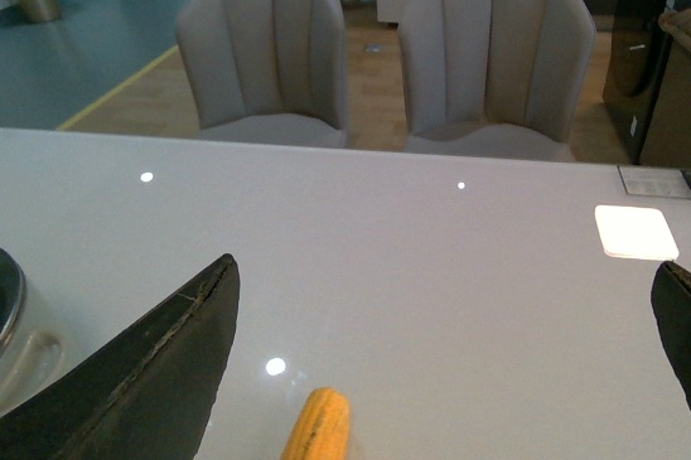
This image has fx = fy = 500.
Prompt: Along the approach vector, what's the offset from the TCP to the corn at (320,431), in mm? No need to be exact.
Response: 144mm

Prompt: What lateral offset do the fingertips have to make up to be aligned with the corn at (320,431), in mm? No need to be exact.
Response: left 70mm

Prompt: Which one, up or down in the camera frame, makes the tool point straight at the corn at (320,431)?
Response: down

